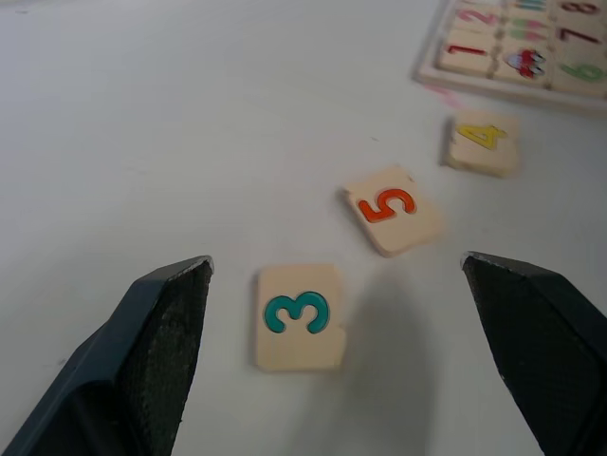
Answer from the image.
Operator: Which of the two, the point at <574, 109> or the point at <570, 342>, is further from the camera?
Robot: Of the point at <574, 109> and the point at <570, 342>, the one farther from the camera is the point at <574, 109>.
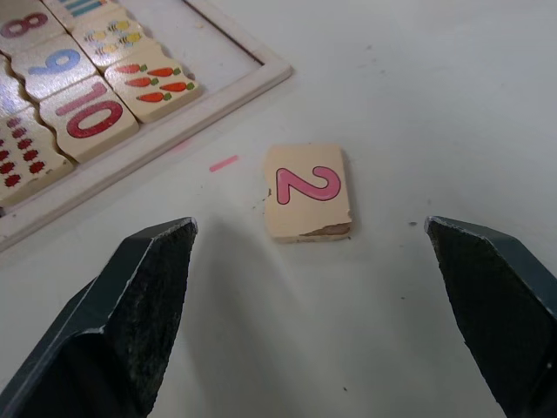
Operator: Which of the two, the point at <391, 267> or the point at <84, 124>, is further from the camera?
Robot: Of the point at <391, 267> and the point at <84, 124>, the one farther from the camera is the point at <84, 124>.
